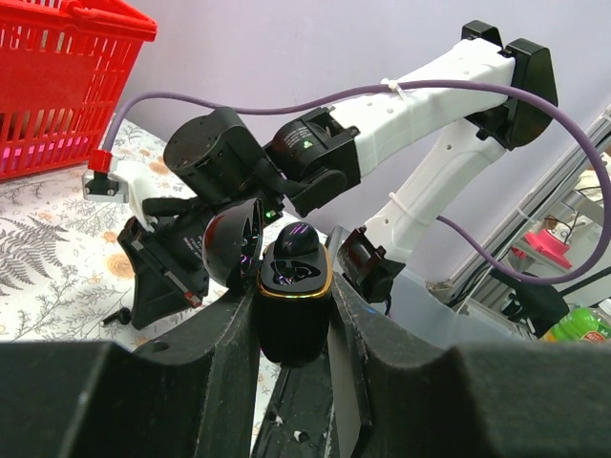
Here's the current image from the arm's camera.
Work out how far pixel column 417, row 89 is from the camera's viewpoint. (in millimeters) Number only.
354
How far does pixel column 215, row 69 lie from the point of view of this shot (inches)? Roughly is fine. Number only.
30
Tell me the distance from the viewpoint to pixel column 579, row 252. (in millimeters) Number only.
1356
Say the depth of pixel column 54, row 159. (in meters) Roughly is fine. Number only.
0.53
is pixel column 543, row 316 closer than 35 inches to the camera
no
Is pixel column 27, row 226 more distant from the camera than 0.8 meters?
no
